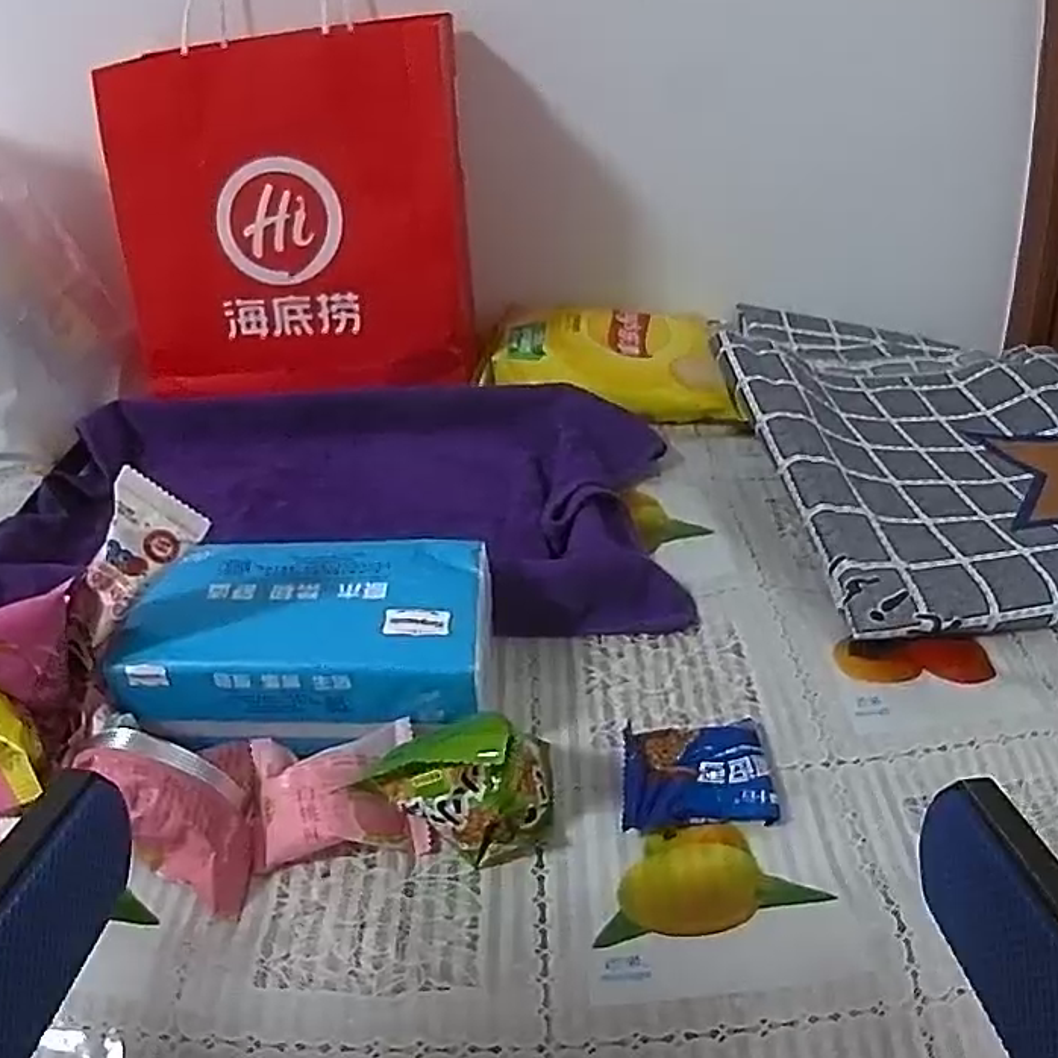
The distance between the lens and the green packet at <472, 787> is 31.4 cm.
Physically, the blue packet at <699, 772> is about 6.1 cm in length.
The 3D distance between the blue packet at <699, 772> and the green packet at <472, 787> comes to 9.4 cm.
